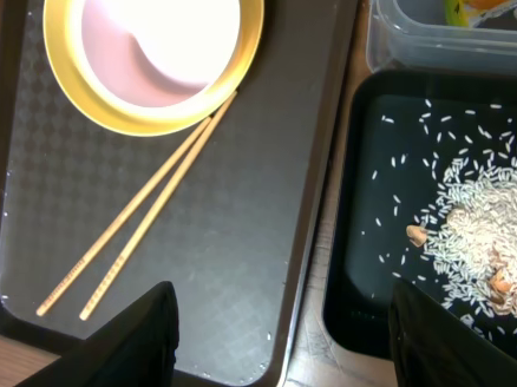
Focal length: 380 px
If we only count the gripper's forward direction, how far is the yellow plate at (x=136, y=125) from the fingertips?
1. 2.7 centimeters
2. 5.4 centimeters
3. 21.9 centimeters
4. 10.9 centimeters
3. 21.9 centimeters
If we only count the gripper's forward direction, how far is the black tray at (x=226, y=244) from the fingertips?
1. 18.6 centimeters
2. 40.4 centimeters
1. 18.6 centimeters
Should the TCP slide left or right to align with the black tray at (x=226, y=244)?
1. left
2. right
1. left
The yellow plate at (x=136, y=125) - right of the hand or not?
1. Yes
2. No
2. No
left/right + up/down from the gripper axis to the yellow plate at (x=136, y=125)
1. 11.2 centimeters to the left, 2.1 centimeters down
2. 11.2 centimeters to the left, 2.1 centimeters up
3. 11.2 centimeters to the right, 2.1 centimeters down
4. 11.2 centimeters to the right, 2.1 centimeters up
1. 11.2 centimeters to the left, 2.1 centimeters down
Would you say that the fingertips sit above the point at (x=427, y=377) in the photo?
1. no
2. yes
2. yes
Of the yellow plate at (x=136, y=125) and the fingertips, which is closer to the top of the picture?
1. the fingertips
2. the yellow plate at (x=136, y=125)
2. the yellow plate at (x=136, y=125)
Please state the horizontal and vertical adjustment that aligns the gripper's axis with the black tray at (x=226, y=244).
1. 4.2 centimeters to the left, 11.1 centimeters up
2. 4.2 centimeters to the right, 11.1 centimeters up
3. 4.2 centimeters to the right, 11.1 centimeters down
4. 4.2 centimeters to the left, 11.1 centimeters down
4. 4.2 centimeters to the left, 11.1 centimeters down
